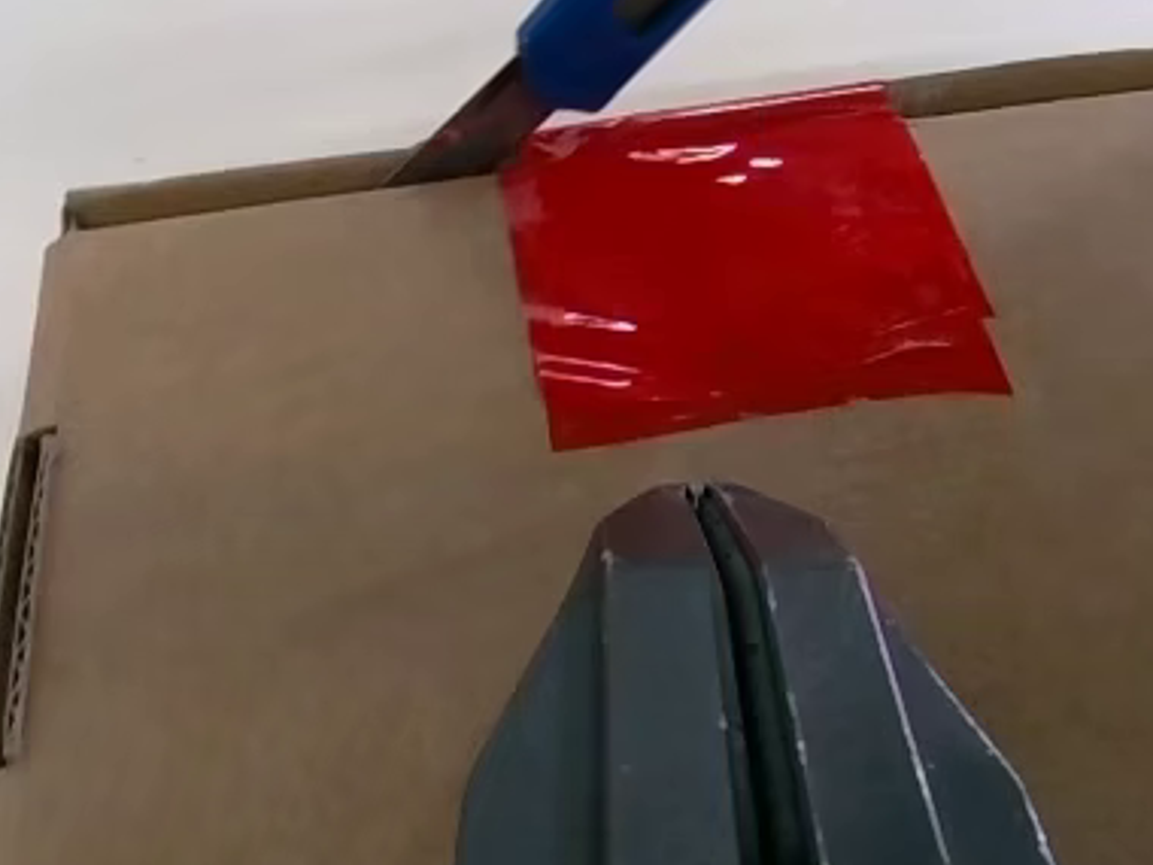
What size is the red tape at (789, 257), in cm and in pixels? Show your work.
True span ≈ 4.8 cm
Edges: (523, 292), (959, 236)
Span in pixels = √((959 − 523)² + (292 − 236)²) = 440 px
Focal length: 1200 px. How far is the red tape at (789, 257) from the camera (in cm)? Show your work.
Distance = focal length × true span ÷ span in pixels = 1200 × 4.8 ÷ 440 = 13.1 cm
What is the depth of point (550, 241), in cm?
12.9
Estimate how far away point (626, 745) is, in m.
0.062
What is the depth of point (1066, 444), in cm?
11.6
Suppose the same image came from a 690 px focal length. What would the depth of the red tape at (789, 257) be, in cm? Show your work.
Distance = focal length × true span ÷ span in pixels = 690 × 4.8 ÷ 440 = 7.5 cm
